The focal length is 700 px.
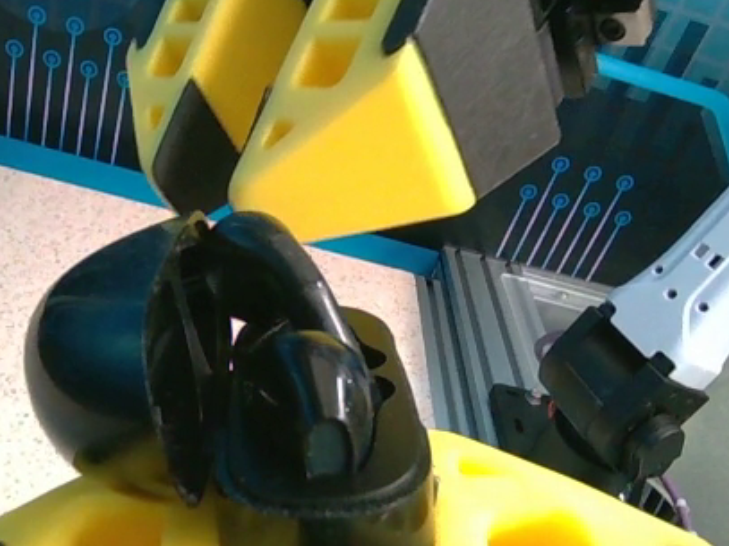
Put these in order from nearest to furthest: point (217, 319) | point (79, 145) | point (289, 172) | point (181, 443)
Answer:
1. point (181, 443)
2. point (217, 319)
3. point (289, 172)
4. point (79, 145)

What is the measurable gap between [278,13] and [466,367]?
20.01 inches

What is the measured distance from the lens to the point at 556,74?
153mm

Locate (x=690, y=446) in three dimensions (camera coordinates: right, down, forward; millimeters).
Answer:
(279, 148, 628)

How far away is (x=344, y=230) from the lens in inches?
4.79

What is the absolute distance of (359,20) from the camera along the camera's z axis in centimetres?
11.8

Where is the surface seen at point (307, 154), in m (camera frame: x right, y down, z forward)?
(-0.009, -0.019, 0.110)

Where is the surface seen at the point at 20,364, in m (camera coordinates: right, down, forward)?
(-0.232, 0.062, 0.461)

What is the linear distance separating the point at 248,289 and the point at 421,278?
0.640 m

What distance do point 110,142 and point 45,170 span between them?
2.80 inches

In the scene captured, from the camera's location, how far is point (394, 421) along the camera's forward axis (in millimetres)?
70

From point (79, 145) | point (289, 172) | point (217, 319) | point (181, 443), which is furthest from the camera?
point (79, 145)

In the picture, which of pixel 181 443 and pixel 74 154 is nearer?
pixel 181 443

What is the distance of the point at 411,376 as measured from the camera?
0.584 meters

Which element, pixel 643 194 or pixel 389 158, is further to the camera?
pixel 643 194

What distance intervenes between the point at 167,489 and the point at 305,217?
62 millimetres

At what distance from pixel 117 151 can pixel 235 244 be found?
2.214 feet

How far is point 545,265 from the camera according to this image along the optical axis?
0.792m

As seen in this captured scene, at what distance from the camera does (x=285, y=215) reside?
118mm

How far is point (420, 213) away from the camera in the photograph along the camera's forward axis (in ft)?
0.401

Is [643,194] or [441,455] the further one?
[643,194]

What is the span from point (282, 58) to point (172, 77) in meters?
0.027

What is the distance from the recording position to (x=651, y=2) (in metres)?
0.148
